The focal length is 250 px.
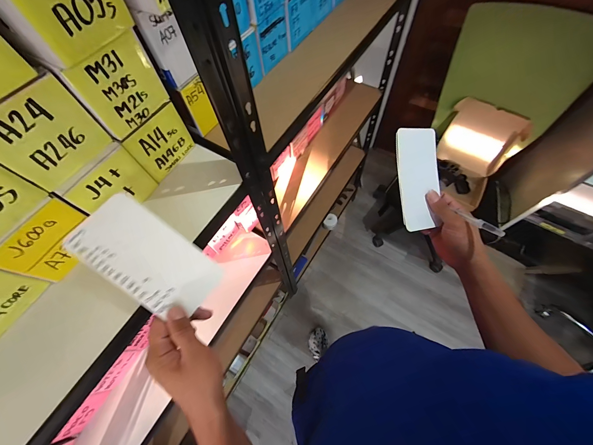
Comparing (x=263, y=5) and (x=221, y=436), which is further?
(x=263, y=5)

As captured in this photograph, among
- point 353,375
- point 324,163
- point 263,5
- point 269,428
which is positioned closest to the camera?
point 263,5

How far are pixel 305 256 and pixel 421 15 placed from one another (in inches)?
50.66

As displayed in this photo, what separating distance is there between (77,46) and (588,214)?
5.243 ft

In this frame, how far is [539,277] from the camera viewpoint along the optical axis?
1556 mm

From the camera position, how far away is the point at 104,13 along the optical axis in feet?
0.837

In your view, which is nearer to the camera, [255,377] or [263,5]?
[263,5]

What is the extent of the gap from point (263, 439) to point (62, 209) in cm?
139.4

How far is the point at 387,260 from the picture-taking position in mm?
1587

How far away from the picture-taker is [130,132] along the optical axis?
1.118 ft

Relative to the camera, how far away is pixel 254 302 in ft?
3.429

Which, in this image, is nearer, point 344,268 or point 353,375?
point 353,375

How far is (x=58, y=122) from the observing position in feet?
0.914

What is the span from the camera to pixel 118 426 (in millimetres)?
576

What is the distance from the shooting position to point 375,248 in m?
1.604

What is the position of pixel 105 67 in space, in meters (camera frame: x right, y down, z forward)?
(-0.213, -0.174, 0.283)

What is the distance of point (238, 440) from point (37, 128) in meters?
0.430

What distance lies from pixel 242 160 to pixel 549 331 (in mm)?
2014

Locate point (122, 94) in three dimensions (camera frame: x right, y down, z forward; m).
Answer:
(-0.213, -0.156, 0.310)

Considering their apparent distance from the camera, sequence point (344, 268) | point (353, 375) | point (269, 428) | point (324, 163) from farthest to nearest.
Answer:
point (344, 268) > point (269, 428) > point (324, 163) > point (353, 375)

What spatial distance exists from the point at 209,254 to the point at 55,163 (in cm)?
44.2

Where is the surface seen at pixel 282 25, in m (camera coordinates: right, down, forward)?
(-0.028, -0.396, 0.510)

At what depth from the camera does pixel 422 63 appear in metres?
1.341
